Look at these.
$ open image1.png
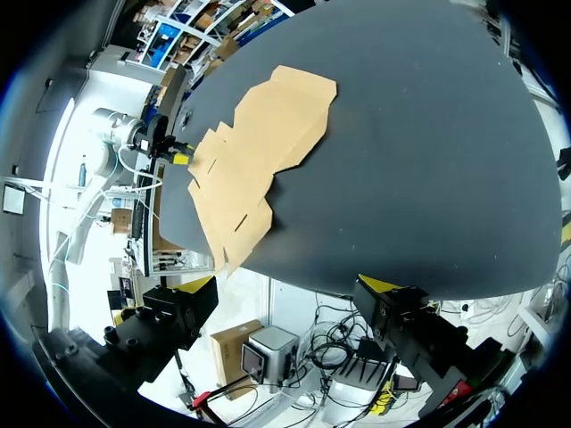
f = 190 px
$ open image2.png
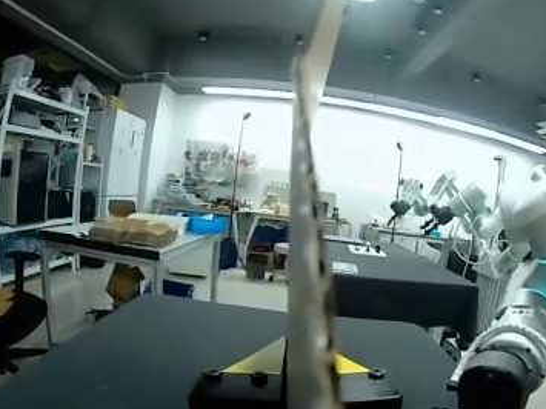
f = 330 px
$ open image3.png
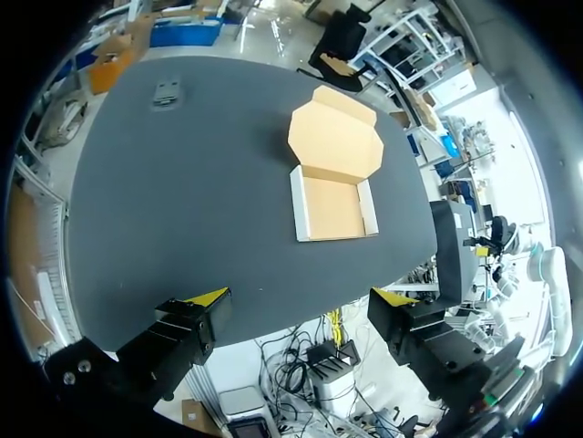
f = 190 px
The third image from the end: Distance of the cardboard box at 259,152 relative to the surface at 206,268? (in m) 1.569
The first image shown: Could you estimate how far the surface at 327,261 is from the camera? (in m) 0.225
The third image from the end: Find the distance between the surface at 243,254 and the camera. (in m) 0.314
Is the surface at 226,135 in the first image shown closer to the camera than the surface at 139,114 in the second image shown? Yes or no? Yes
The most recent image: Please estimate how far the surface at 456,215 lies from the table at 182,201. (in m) 1.508
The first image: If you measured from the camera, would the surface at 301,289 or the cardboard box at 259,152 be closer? cardboard box at 259,152
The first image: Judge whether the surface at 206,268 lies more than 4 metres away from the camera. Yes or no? No
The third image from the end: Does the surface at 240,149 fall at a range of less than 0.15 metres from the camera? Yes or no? No
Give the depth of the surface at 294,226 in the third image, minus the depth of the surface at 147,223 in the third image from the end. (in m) -0.791
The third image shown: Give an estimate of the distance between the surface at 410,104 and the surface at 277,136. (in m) 1.455
